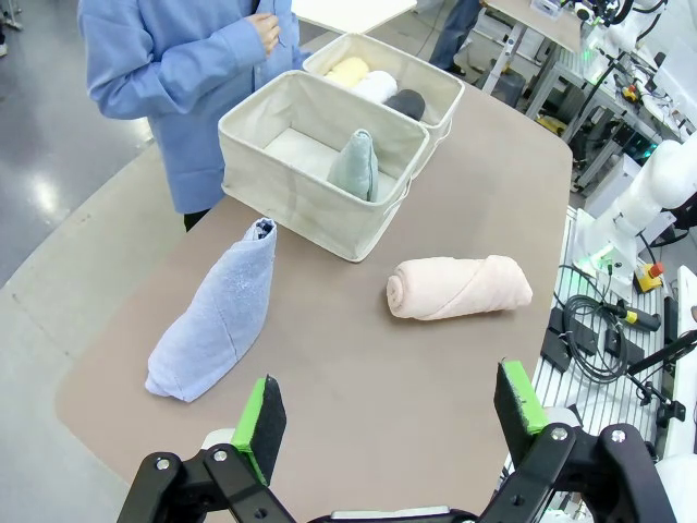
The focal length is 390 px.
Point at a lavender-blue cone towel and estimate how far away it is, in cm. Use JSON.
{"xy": [218, 317], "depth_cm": 42.2}
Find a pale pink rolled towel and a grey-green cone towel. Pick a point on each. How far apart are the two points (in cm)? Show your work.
Pale pink rolled towel: at (457, 288), depth ≈ 55.5 cm
Grey-green cone towel: at (355, 167), depth ≈ 55.8 cm
Difference in the image plane ≈ 22.9 cm
Depth difference = 55.8 − 55.5 = 0.3 cm
Straight-line distance = √(difference in the image plane² + depth difference²) = √(22.9² + 0.3²) = 22.9 cm
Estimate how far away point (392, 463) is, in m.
0.477
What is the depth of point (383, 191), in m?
0.702
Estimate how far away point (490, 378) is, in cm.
56.8
